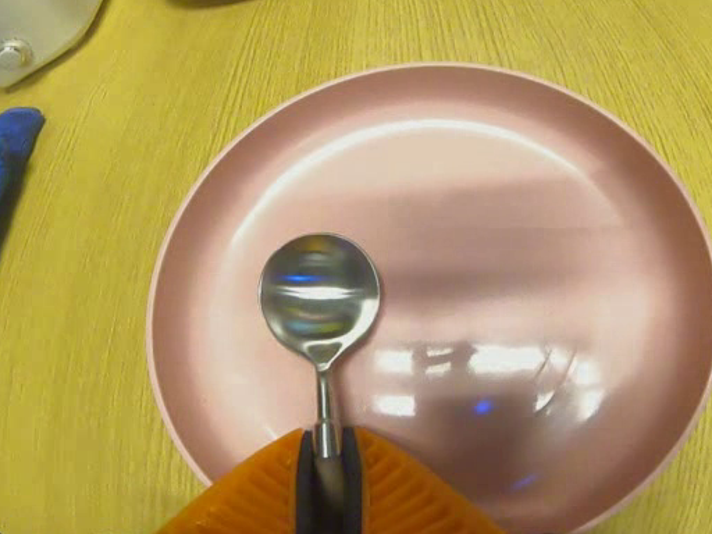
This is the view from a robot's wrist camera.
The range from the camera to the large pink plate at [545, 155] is 16 centimetres.
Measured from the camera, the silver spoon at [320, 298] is 16 centimetres away.
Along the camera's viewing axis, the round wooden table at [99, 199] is 22 centimetres out.
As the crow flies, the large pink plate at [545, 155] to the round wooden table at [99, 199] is 22 centimetres.
